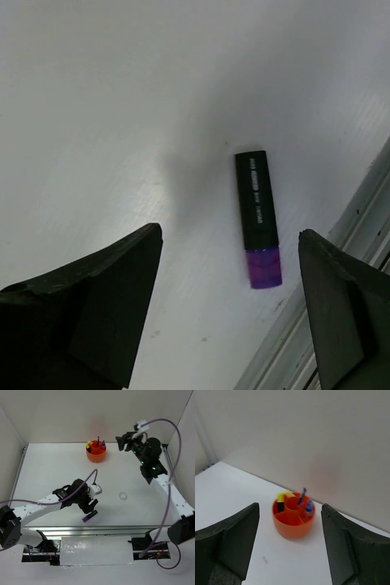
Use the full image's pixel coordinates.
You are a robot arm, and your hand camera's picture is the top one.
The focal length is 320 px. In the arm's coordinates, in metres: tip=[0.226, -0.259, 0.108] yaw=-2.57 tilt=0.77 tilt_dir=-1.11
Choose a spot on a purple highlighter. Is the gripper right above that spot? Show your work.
Purple highlighter: at (255, 219)
Going straight down, the gripper lands at: (221, 204)
Offset right in the image ≈ 0.025 m
Offset up in the image ≈ -0.010 m
Image right, in the arm's axes = (cos(yaw), sin(yaw)) = (cos(-2.57), sin(-2.57)) = (-0.841, -0.541)
Image up, in the arm's axes = (-sin(yaw), cos(yaw)) = (0.541, -0.841)
Move = offset right * image right + offset up * image up = 0.025 * (-0.841, -0.541) + (-0.010) * (0.541, -0.841) = (-0.026, -0.005) m
New position = tip + move = (0.226, -0.259) + (-0.026, -0.005) = (0.200, -0.264) m
Distance to move = sqrt((-0.026)^2 + (-0.005)^2) = 0.026 m
Lined up (within 0.02 m)? 0.026 >= 0.02, so no
